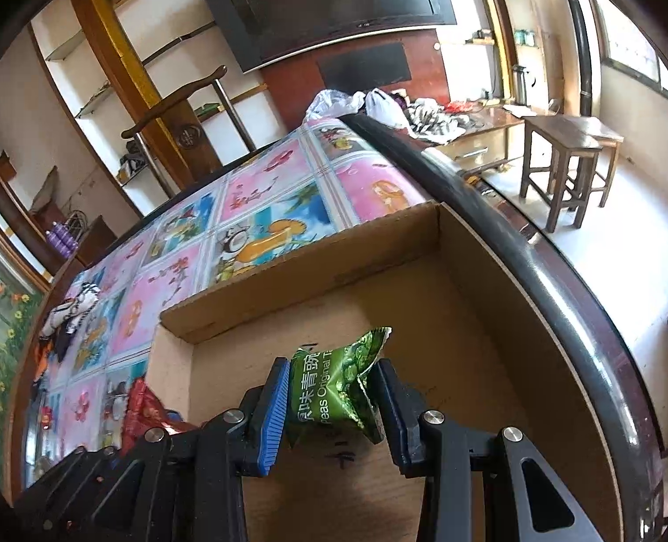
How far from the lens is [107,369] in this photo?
0.21m

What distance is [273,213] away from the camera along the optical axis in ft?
0.90

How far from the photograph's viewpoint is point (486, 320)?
122 mm

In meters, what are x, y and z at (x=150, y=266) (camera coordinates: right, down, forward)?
(-0.251, -0.011, 0.312)

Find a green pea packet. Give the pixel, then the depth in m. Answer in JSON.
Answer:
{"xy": [339, 383], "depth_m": 0.097}

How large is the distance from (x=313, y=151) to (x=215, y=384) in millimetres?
290

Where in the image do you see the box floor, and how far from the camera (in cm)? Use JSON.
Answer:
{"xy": [445, 343], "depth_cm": 12.6}

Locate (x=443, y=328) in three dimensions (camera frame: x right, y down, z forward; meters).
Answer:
(0.058, 0.029, 0.132)

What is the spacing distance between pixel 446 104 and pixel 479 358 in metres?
1.81

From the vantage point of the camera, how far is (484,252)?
0.12m

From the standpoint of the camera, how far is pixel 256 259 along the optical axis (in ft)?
0.77

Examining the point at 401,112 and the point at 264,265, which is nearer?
the point at 264,265

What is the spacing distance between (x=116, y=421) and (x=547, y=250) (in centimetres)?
39.5

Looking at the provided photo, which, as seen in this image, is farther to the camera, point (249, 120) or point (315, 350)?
point (249, 120)

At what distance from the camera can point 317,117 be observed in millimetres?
1070

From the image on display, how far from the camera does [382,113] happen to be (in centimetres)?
105.3

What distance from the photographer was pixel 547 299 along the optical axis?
0.12 m

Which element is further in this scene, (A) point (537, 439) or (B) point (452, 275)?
(B) point (452, 275)

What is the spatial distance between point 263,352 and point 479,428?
12.9 cm

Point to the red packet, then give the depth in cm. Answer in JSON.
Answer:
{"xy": [143, 409], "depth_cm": 9.3}
